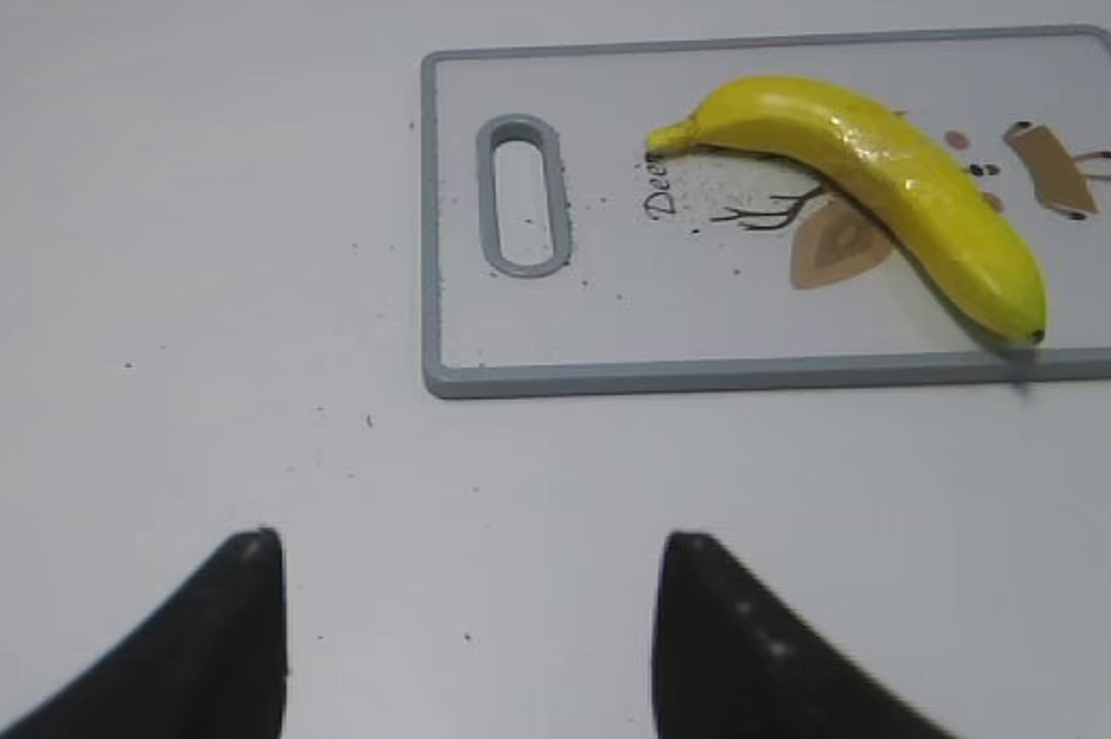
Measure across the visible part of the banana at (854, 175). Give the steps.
Physical size ~ 16.1 cm
Edges: (707, 99), (1042, 273)
Size in the image = sqrt((1042 - 707)**2 + (273 - 99)**2) = 377 px
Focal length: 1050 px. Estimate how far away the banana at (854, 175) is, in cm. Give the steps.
Distance from the camera = focal length * physical size / size in the image = 1050 * 16.1 / 377 = 44.8 cm
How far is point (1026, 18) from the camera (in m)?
0.57
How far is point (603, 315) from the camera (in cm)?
43.7
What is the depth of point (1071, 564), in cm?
36.4
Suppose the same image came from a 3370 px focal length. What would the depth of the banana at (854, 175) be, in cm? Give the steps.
Distance from the camera = focal length * physical size / size in the image = 3370 * 16.1 / 377 = 143.9 cm
